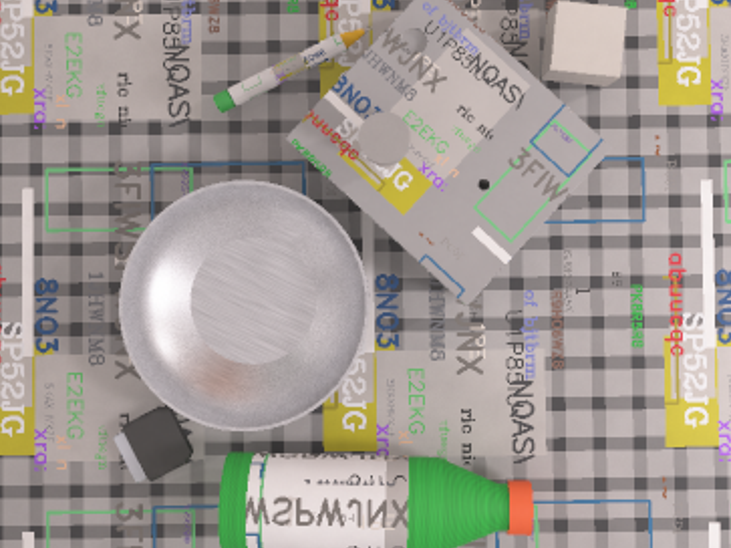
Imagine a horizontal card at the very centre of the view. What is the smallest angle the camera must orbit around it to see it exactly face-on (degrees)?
3

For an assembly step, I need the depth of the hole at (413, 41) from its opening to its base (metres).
0.004

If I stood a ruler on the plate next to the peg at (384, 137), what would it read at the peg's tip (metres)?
0.028

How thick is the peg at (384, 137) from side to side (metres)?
0.027

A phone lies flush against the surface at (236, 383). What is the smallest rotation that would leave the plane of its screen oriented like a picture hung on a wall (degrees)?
61

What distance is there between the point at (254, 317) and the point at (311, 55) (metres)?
0.160

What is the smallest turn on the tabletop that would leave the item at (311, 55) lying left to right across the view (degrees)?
27

